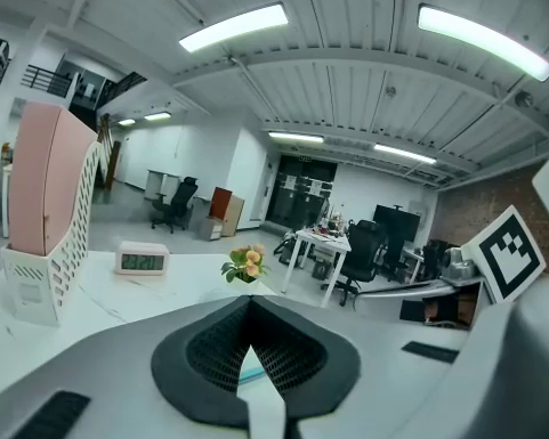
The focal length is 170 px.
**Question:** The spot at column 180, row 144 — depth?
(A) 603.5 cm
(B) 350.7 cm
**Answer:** B

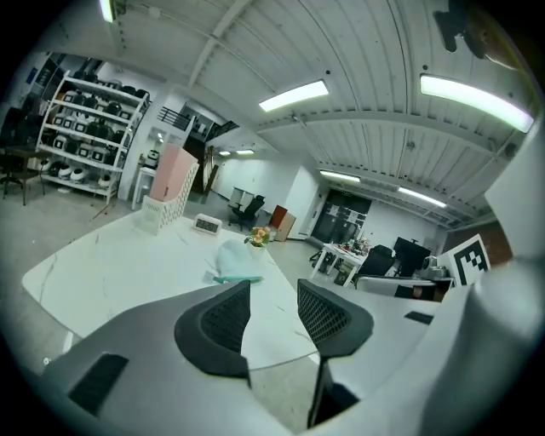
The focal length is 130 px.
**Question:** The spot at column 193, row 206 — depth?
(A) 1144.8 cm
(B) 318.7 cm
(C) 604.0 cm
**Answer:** B

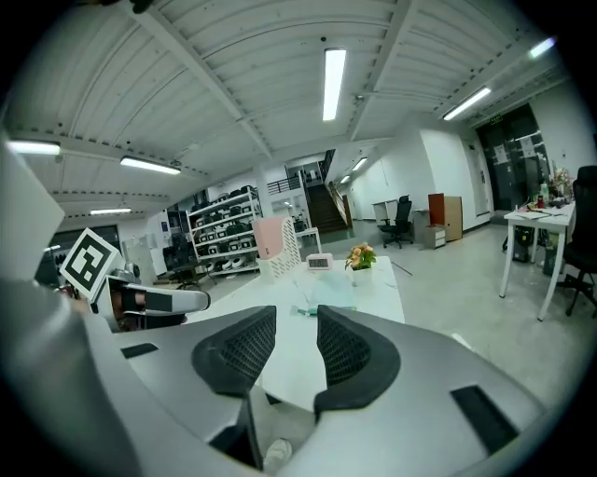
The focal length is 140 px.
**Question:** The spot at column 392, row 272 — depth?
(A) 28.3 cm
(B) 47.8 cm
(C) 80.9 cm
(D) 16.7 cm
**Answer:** B

